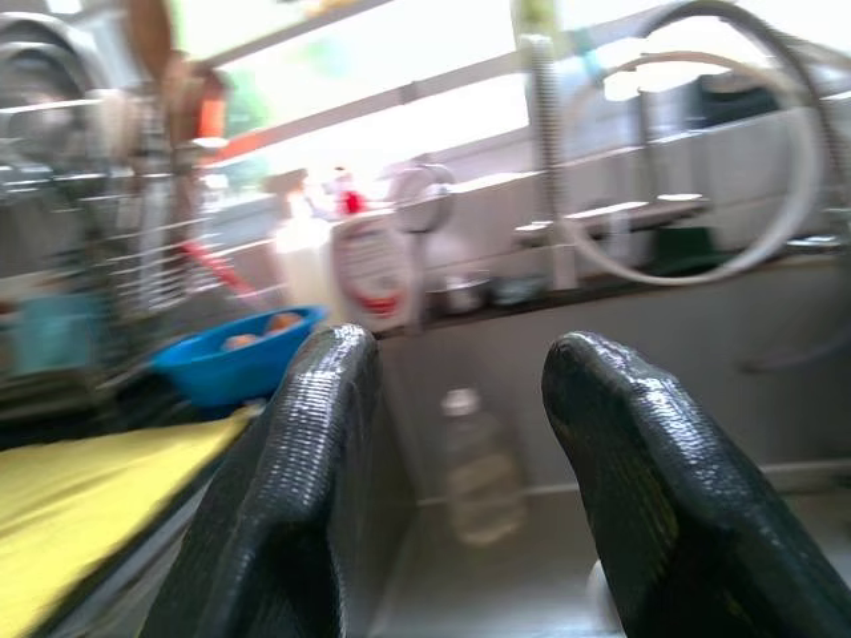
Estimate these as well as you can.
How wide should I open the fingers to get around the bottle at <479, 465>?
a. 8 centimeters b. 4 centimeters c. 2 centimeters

a.

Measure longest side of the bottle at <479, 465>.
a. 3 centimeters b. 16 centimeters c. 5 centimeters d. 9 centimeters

b.

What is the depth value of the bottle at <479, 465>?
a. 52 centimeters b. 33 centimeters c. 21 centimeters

a.

